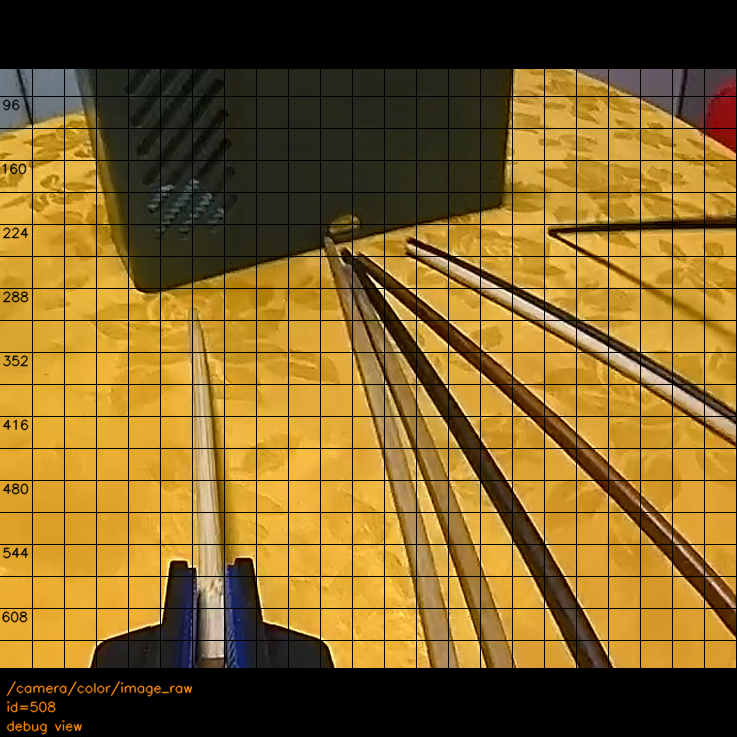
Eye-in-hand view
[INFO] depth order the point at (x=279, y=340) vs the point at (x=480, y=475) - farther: the point at (x=279, y=340)
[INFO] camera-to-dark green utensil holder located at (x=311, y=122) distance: 283 mm
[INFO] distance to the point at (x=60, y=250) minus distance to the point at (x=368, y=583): 141 mm
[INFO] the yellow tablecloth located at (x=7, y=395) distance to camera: 241 mm
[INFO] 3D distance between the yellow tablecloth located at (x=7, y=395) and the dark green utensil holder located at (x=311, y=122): 175 mm
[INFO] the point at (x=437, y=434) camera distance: 233 mm
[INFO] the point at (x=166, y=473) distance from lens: 215 mm
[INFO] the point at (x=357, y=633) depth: 174 mm
